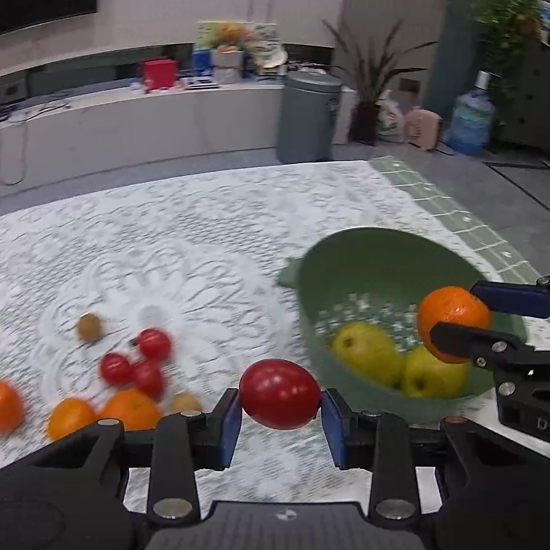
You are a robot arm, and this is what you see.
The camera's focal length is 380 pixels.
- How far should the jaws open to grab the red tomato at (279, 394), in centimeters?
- About 3.1 centimeters.
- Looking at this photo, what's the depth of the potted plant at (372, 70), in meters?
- About 1.660 meters.
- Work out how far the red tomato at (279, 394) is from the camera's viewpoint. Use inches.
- About 5.5 inches.
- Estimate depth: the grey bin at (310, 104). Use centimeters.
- About 138.3 centimeters.
